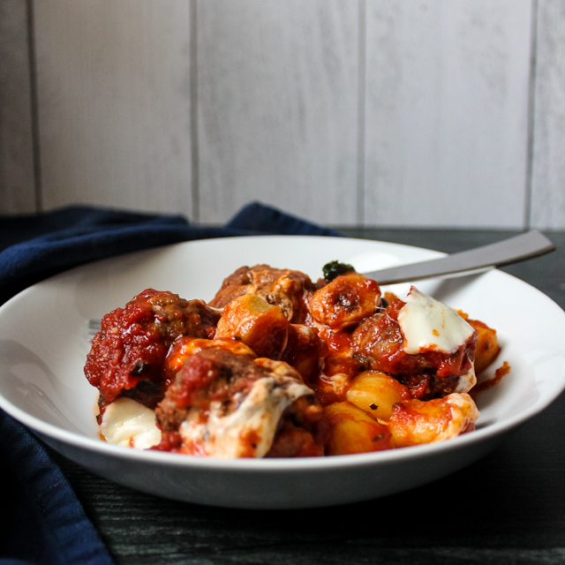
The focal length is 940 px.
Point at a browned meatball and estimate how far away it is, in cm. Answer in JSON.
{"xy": [240, 410], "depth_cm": 30.4}
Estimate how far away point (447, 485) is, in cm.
34.6
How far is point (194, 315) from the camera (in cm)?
38.8
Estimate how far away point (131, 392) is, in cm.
37.1
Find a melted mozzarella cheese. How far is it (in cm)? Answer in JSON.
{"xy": [244, 419], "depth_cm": 30.3}
